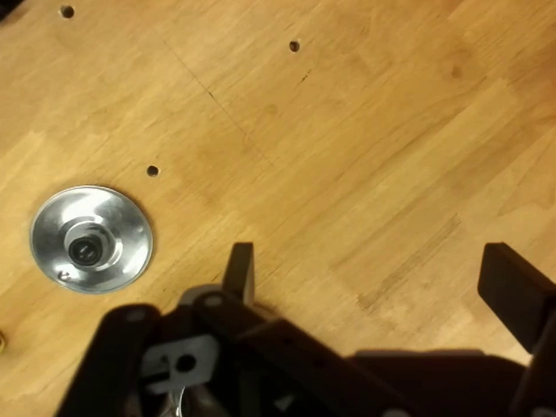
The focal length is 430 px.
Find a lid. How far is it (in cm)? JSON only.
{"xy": [122, 231], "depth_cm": 35.6}
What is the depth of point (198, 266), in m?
0.39
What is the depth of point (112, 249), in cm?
35.2
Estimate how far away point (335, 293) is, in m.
0.42
